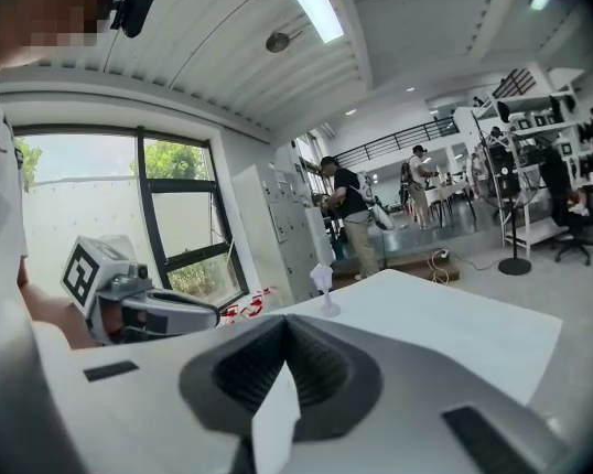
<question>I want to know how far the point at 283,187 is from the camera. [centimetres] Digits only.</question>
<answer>206.9</answer>
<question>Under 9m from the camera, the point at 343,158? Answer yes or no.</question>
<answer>Yes</answer>
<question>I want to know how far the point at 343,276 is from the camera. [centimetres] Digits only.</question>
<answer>255.0</answer>
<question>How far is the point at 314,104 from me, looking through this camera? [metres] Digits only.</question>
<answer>2.254</answer>
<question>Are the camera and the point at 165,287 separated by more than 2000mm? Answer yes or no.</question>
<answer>No</answer>
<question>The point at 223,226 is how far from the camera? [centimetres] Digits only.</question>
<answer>201.9</answer>
